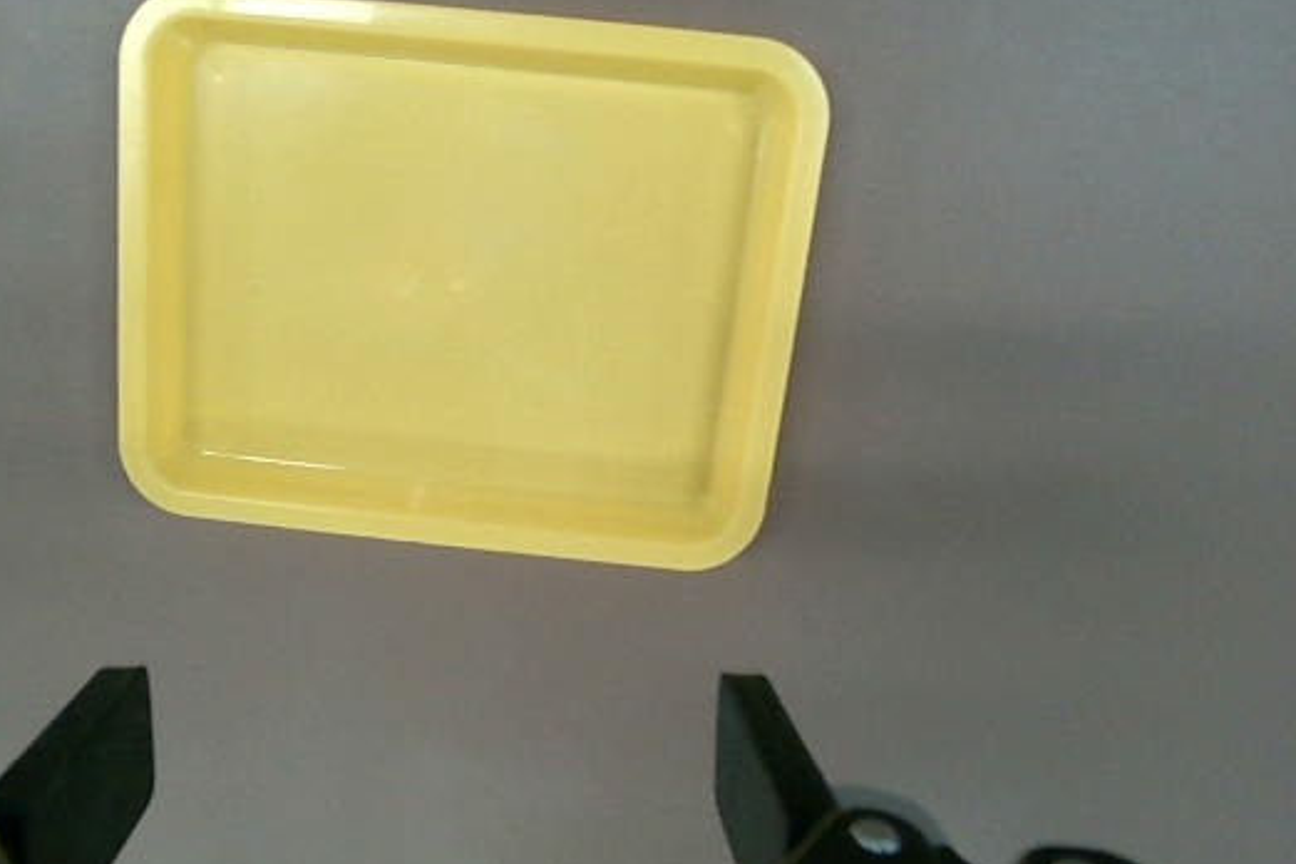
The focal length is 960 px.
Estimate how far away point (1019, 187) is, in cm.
47.3
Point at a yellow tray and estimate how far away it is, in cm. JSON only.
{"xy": [463, 266], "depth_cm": 49.5}
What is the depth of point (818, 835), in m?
0.108
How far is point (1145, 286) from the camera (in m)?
0.480
